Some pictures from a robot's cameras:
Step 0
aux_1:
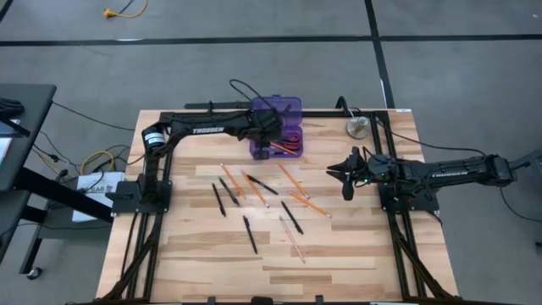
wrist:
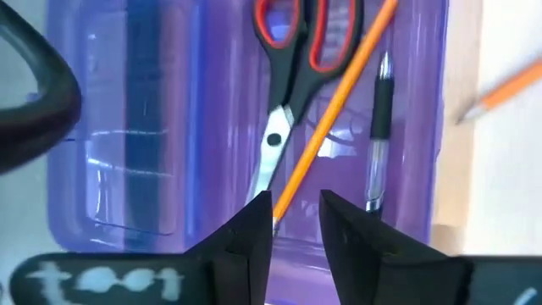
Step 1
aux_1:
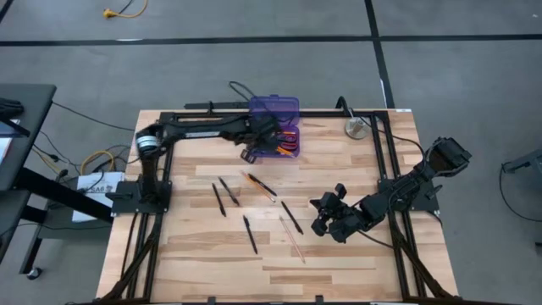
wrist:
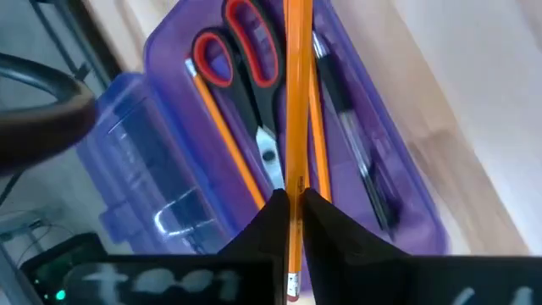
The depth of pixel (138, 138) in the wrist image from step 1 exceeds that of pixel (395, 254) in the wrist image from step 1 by 21.5 cm.
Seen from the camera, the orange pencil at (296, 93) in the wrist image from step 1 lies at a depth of 8.8 cm.
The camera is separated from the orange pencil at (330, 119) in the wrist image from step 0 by 17.3 cm.
